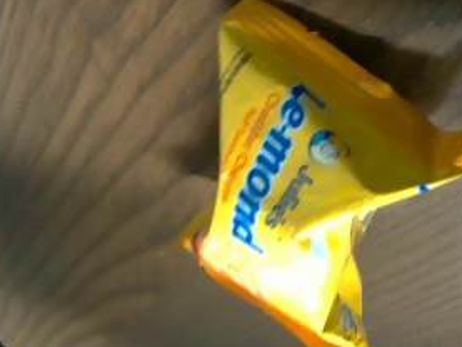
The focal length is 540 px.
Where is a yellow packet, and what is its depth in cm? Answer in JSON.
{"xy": [334, 150], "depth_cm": 10.9}
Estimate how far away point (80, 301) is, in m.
0.265
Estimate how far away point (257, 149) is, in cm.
11.6
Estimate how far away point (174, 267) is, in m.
0.211
